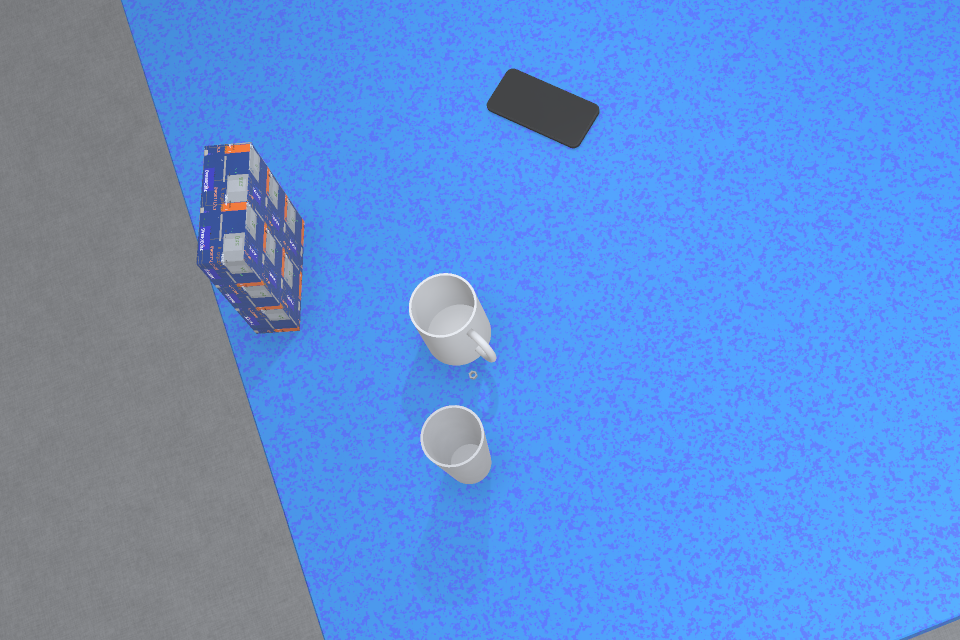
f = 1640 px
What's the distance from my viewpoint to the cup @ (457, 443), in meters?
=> approx. 2.02m
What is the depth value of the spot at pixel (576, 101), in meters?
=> approx. 2.17m
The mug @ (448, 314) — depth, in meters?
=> approx. 2.10m
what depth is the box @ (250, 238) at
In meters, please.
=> approx. 1.95m
